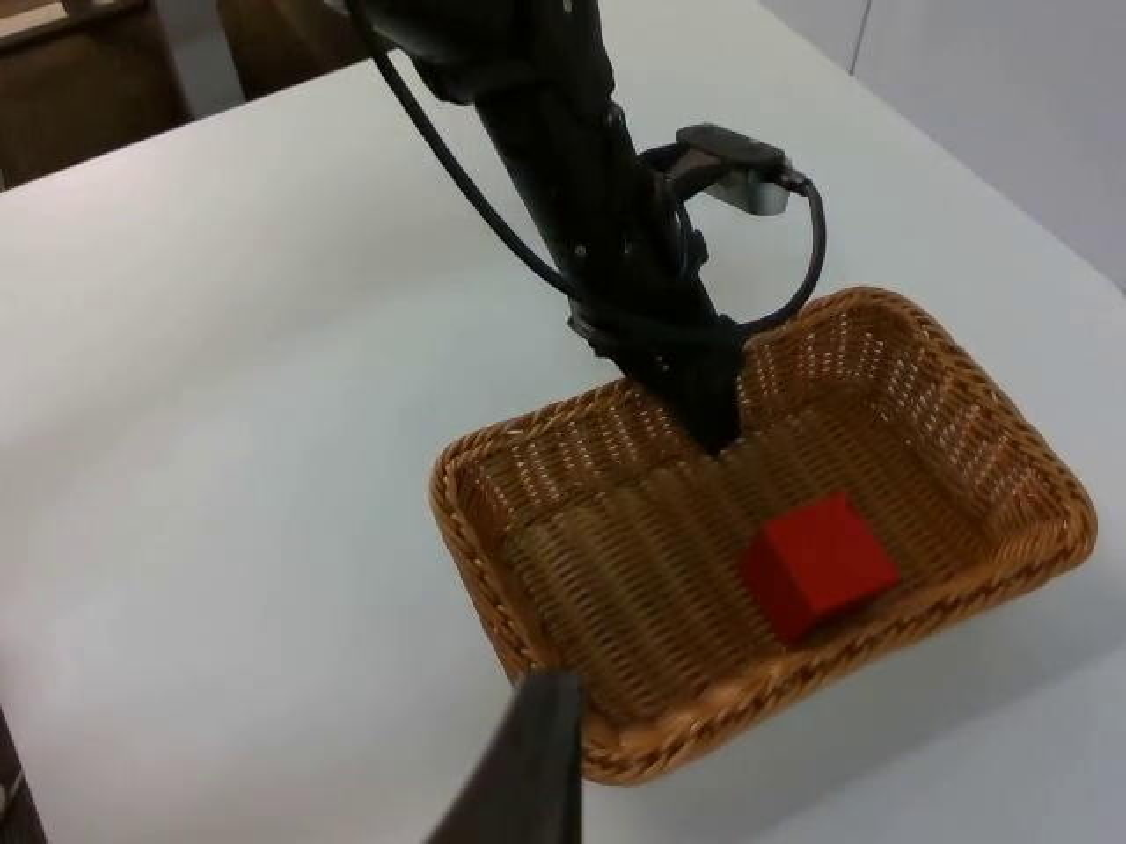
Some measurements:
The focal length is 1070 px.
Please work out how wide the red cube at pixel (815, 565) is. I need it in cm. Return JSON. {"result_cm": 6.6}
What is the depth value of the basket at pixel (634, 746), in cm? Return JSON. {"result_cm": 47.1}
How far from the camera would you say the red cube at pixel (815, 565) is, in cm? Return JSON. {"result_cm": 50.4}
